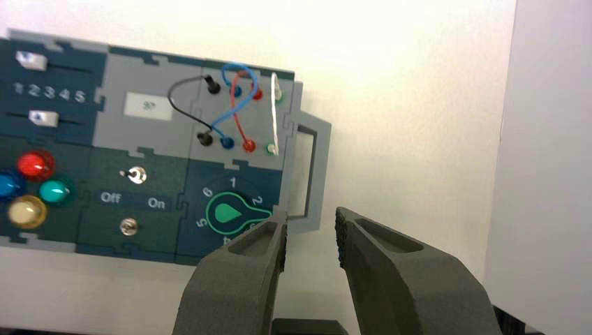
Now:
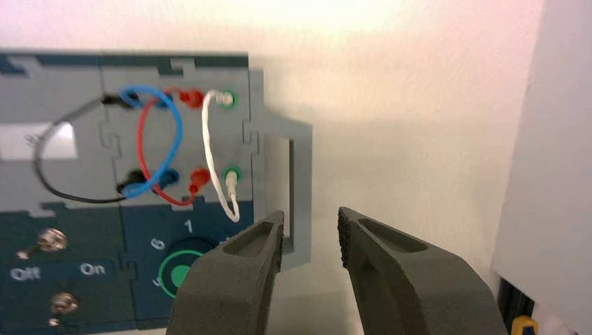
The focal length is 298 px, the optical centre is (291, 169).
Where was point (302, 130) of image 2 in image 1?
[324, 127]
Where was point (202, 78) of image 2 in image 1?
[264, 82]
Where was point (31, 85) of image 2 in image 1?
[159, 71]
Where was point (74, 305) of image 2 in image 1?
[134, 230]
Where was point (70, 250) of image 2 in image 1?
[146, 186]
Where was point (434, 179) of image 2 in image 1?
[426, 202]
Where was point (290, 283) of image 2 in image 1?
[296, 277]
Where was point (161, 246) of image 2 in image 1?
[209, 194]
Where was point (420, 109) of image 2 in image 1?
[415, 144]
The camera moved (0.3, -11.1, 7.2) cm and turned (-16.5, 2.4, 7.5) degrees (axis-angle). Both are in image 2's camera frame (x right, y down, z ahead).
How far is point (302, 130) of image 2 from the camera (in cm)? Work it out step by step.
In image 1: (324, 127)
Lens distortion: small
Corrected for the turn = (324, 127) rotated by (16.5, -2.4, -7.5) degrees = (302, 30)
Shift in y = 30 - 130 = -100 px
Pixels from centre = 30 - 169 = -139 px
Depth = (focal length * move down - pixels from centre * move ahead) / shift = (298 * (-11.1) - (-139) * 7.2) / (-100) = (-3307.8 - (-1000.8)) / (-100) = -2307 / (-100) = 23.1 cm
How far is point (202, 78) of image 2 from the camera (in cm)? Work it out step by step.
In image 1: (264, 82)
Lens distortion: small
Corrected for the turn = (264, 82) rotated by (16.5, -2.4, -7.5) degrees = (228, -17)
Shift in y = -17 - 78 = -95 px
Pixels from centre = -17 - 169 = -186 px
Depth = (focal length * move down - pixels from centre * move ahead) / shift = (298 * (-11.1) - (-186) * 7.2) / (-95) = (-3307.8 - (-1339.2)) / (-95) = -1968.6 / (-95) = 20.7 cm
